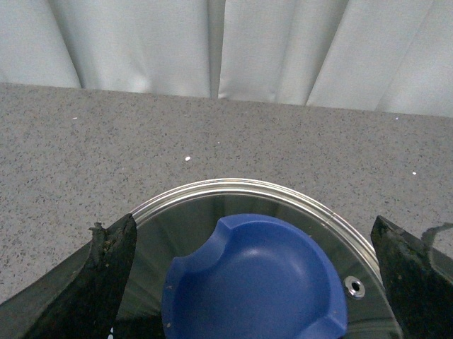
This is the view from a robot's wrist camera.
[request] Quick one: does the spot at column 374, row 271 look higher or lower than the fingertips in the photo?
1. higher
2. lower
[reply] 2
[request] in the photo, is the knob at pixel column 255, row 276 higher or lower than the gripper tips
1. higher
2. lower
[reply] 2
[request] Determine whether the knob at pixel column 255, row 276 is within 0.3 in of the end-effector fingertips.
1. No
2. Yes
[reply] 1
